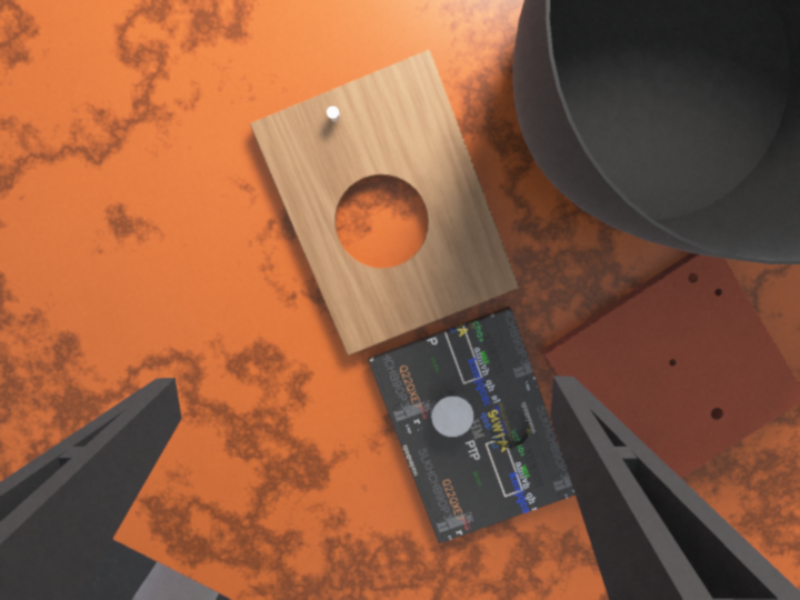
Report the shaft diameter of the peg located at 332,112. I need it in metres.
Approx. 0.006 m
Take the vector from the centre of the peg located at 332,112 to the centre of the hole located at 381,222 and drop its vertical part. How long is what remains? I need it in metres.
Approx. 0.060 m
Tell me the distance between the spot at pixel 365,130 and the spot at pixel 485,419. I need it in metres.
Approx. 0.172 m
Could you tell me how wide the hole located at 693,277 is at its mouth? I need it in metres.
Approx. 0.006 m
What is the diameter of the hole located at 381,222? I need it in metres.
Approx. 0.051 m
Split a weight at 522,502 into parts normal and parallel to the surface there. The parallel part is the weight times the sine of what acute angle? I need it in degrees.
Approx. 0 deg
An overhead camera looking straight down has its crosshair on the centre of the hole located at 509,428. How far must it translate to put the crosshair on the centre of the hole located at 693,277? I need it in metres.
Approx. 0.131 m
